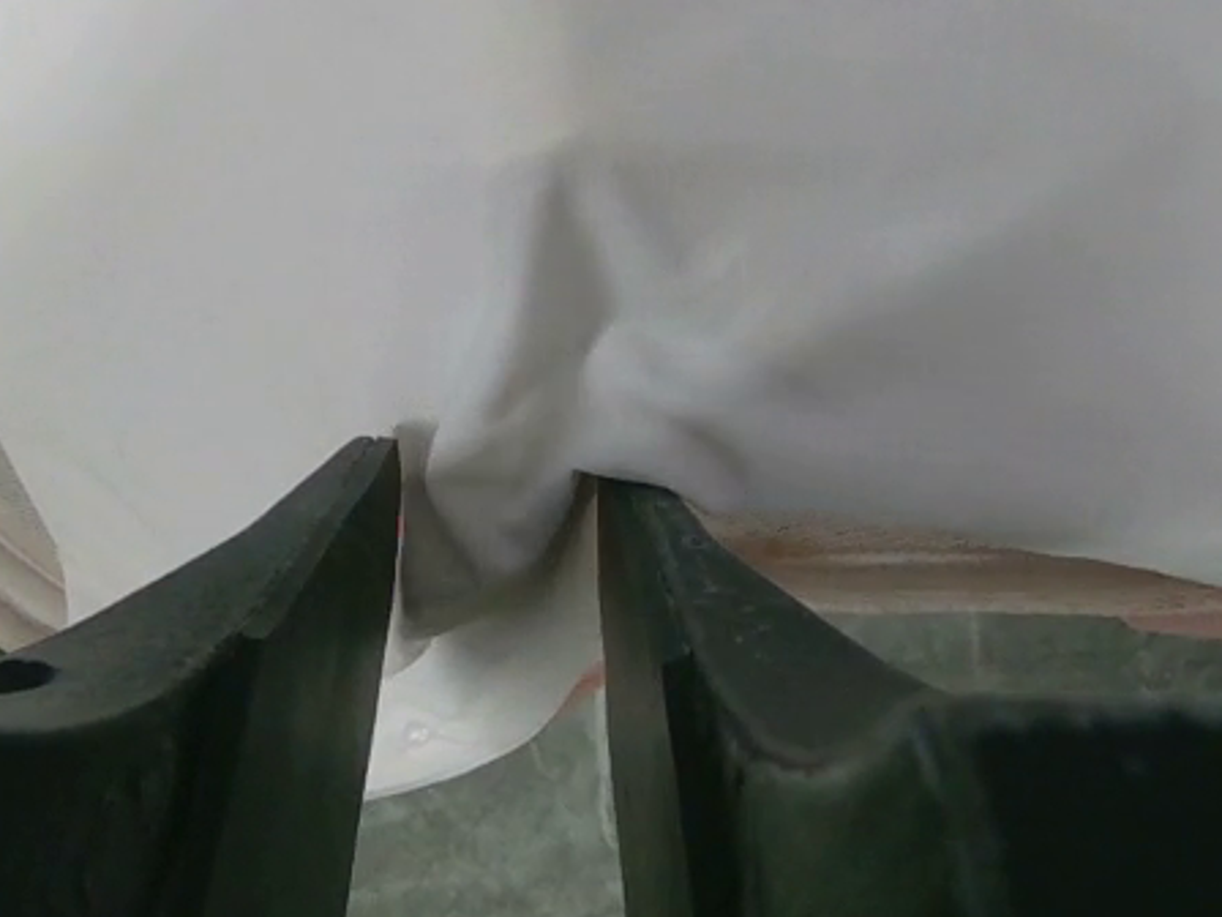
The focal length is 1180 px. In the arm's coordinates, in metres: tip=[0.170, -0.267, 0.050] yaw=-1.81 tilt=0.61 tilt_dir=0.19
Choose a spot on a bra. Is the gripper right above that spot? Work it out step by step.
Bra: pixel (920, 75)
Going straight down, the gripper lands at: (496, 464)
Offset right in the image ≈ 0.046 m
Offset up in the image ≈ 0.051 m
Image right, in the arm's axes = (cos(yaw), sin(yaw)) = (cos(-1.81), sin(-1.81)) = (-0.237, -0.972)
Image up, in the arm's axes = (-sin(yaw), cos(yaw)) = (0.972, -0.237)
Move = offset right · image right + offset up · image up = 0.046 · (-0.237, -0.972) + 0.051 · (0.972, -0.237) = (0.039, -0.057) m
New position = tip + move = (0.170, -0.267) + (0.039, -0.057) = (0.209, -0.324) m
Distance to move = √(0.039² + (-0.057)²) = 0.069 m
Lined up (within 0.02 m)? 0.069 ≥ 0.02, so no
